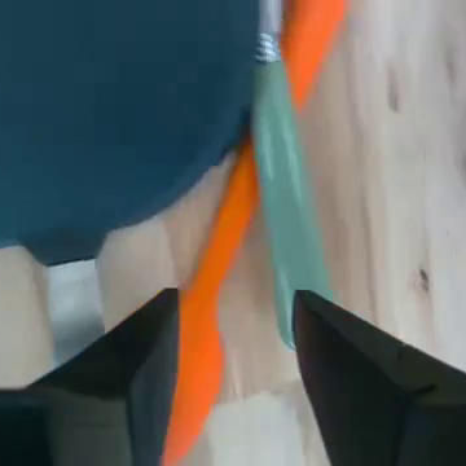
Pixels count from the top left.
[INFO] end effector approach offset of the pale green handle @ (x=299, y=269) (meters): 0.032
[INFO] the pale green handle side relative to gripper (left/right): right
